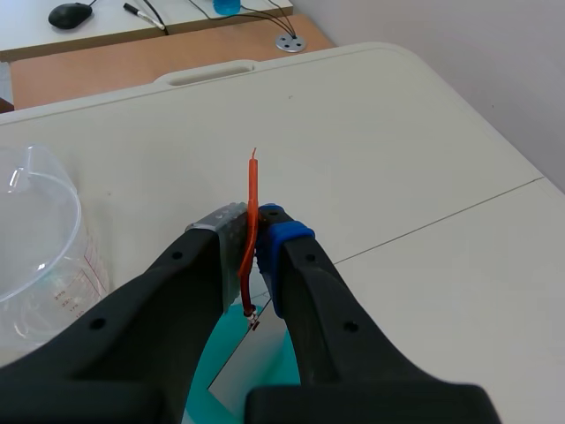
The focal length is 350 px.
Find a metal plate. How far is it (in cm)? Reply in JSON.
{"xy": [291, 44], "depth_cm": 81.2}
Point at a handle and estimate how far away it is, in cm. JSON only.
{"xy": [187, 77], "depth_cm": 40.5}
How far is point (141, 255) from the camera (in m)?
0.274
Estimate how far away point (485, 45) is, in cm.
51.2
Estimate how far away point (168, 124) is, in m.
0.349
